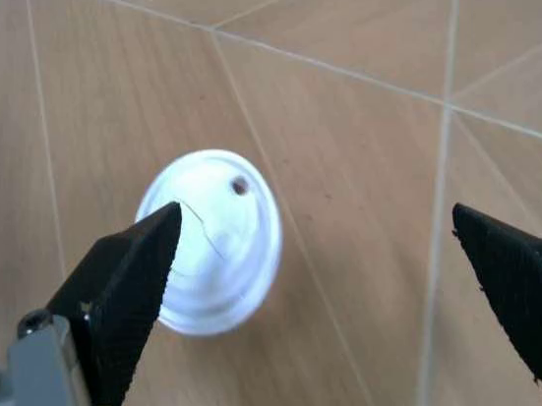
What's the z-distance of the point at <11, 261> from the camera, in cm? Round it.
23 centimetres.
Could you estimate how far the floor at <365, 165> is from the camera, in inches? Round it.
10 inches.
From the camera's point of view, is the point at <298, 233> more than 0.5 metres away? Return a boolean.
False
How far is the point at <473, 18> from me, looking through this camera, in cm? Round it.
30 centimetres.
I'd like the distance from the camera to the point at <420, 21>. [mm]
298 millimetres.
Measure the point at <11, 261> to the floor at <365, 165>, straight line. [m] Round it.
0.26 metres.
